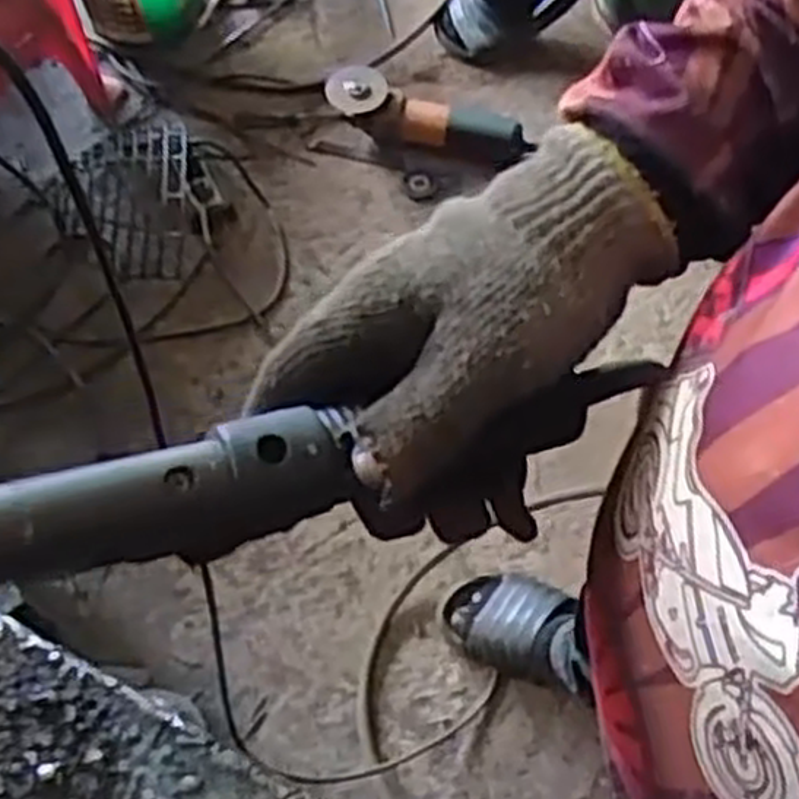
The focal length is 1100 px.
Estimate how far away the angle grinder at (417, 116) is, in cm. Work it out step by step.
Edges: (326, 79), (530, 153)
Actual size ≈ 31.8 cm
Size in pixels = √((530 − 326)² + (153 − 79)²) = 217 px
Distance from the camera = focal length × actual size ÷ size in pixels = 1100 × 31.8 ÷ 217 = 161.2 cm
